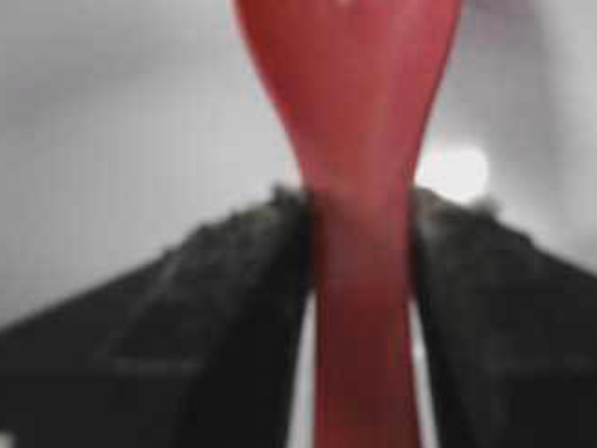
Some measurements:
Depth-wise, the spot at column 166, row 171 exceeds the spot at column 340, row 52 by 5.1 cm.
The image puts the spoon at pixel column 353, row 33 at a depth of 18.8 cm.
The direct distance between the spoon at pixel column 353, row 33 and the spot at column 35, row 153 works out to 7.3 cm.
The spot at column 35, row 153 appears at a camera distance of 22.9 cm.
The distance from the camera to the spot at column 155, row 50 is 23.0 cm.
